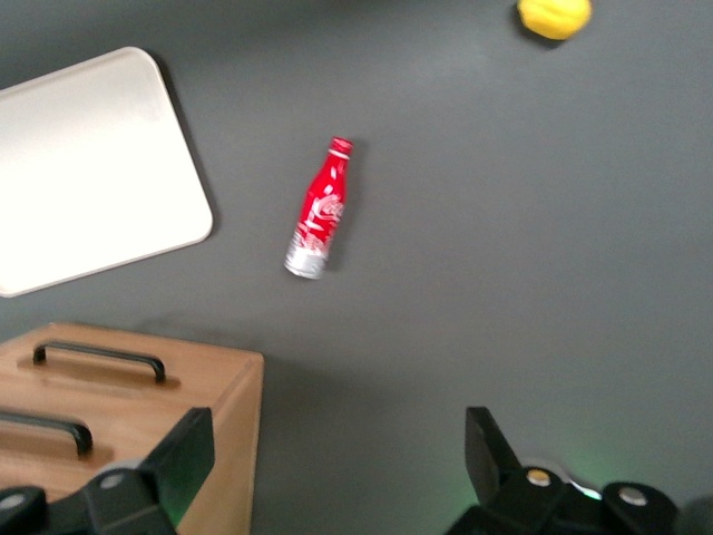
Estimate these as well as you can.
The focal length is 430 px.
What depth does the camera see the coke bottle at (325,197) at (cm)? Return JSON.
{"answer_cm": 56.2}
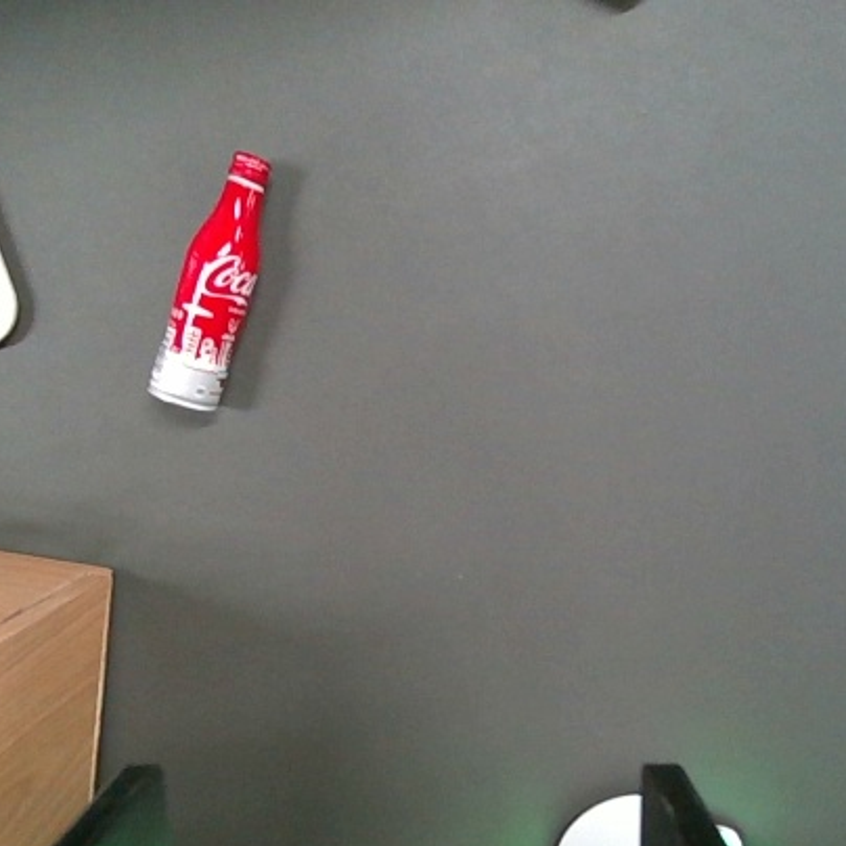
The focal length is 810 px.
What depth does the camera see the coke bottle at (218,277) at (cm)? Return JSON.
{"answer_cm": 59.0}
